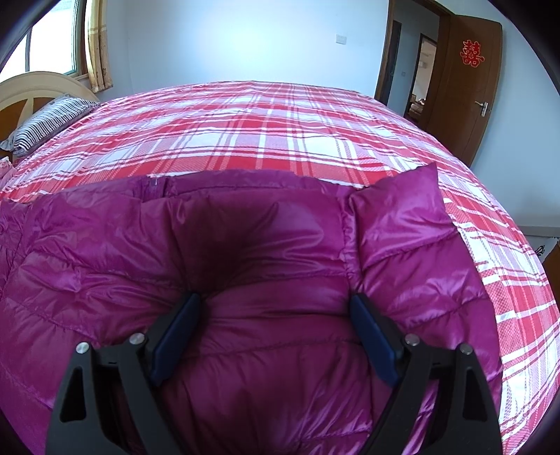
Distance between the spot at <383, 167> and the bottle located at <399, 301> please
I don't see the bottle anywhere in the frame.
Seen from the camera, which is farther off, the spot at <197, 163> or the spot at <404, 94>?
That would be the spot at <404, 94>.
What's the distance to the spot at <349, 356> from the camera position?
The camera is 0.084 metres from the spot at <349, 356>.
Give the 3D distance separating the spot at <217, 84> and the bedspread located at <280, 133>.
Straight line: 0.767 metres.
